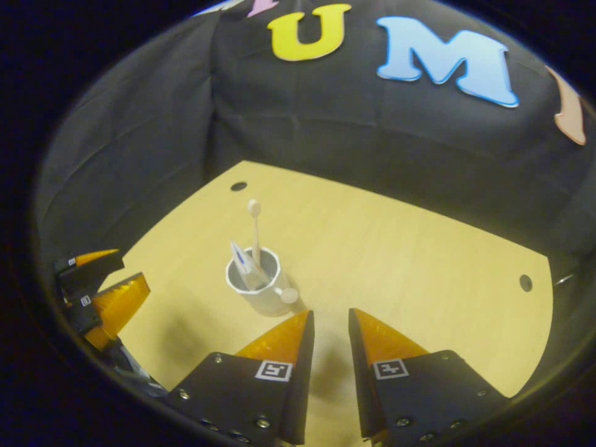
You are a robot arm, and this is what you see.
Taking depth into account, what's the distance between the point at (x=241, y=141) and the wooden desk seen at (x=406, y=261)? Round it. Answer: 88 cm
What's the depth of the wooden desk seen at (x=406, y=261) in this frame? Round it. Answer: 36 cm
am i right that the point at (x=198, y=107) is further from camera than the point at (x=331, y=293) Answer: yes
Work out how far the point at (x=241, y=141) is from the camera's viewpoint. Round it. Answer: 88 cm
